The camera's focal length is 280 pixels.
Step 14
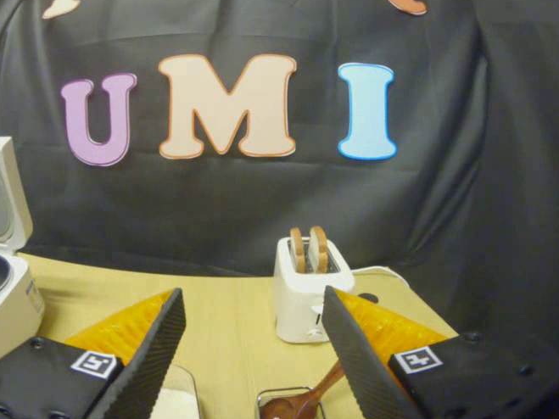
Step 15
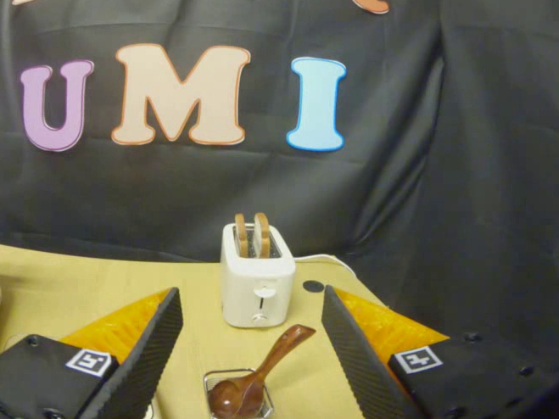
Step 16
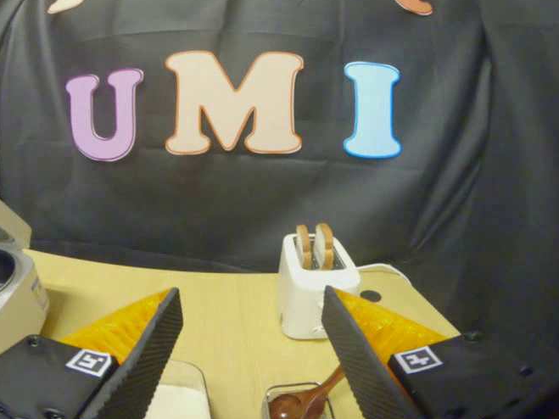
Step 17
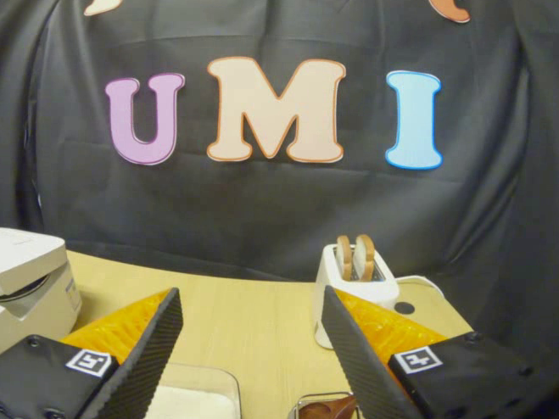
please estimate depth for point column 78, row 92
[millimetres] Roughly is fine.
578
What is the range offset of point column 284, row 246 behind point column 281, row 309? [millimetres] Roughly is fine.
217
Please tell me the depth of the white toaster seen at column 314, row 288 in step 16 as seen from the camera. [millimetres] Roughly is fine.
429
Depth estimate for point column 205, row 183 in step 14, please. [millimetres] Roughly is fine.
734
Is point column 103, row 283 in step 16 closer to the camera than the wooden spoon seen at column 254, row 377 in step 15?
No
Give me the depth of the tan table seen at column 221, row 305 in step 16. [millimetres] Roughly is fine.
568
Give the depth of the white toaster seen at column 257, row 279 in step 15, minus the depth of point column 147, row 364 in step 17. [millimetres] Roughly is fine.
362
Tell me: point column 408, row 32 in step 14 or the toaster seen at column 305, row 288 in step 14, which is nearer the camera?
toaster seen at column 305, row 288 in step 14
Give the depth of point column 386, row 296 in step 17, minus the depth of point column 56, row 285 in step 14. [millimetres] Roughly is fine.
-85
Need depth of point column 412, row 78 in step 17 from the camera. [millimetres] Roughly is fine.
648
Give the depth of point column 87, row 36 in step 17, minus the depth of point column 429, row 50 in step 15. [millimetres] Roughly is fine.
-198
